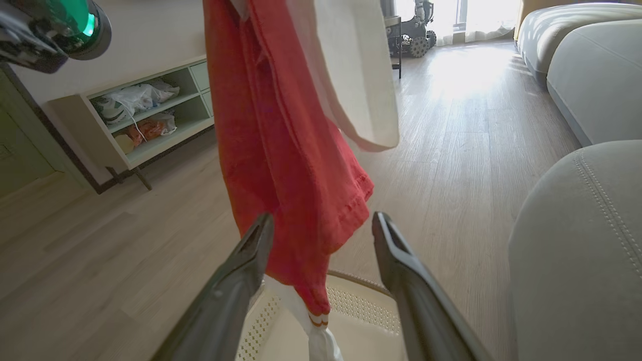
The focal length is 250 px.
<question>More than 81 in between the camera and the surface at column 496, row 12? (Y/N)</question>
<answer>Y.</answer>
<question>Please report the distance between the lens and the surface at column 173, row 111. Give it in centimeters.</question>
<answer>Roughly 151.1 cm.</answer>
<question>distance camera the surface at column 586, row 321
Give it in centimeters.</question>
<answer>Roughly 23.2 cm.</answer>
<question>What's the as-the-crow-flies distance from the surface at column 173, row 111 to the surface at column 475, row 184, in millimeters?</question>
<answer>Roughly 1627 mm.</answer>
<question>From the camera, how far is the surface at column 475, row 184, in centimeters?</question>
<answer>Roughly 81.2 cm.</answer>
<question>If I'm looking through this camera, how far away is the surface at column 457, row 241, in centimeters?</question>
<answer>Roughly 64.4 cm.</answer>
